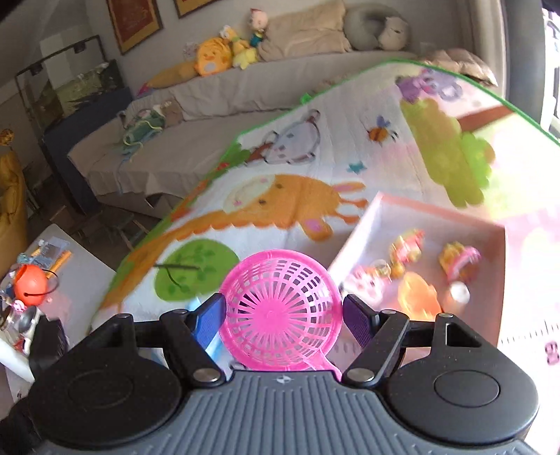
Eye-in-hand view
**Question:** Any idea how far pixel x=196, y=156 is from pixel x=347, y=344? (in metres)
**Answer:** About 0.984 m

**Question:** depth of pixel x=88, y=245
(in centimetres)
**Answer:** About 138.6 cm

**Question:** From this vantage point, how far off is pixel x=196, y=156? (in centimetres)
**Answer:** About 102.2 cm

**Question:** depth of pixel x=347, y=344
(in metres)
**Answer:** About 0.273 m

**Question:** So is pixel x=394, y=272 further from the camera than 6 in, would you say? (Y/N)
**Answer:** Y

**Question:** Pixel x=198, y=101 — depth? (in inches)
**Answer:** About 57.3 in

